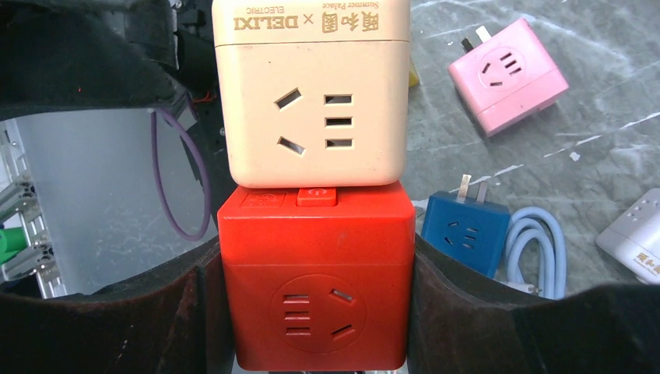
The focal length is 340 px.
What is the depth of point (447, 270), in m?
0.089
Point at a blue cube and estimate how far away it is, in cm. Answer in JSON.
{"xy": [465, 234], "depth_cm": 25.4}
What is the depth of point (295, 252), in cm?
9.8
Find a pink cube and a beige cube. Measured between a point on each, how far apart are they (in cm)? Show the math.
Pink cube: pixel (507, 74), depth: about 23.7 cm
Beige cube: pixel (311, 93), depth: about 9.5 cm
Offset across the image: about 13.8 cm
Depth offset = 23.7 - 9.5 = 14.2 cm
Straight-line distance = sqrt(offset across the image^2 + depth offset^2) = sqrt(13.8^2 + 14.2^2) = 19.8 cm
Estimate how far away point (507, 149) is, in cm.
29.2
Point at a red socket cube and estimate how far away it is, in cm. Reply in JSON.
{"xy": [316, 289], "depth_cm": 10.1}
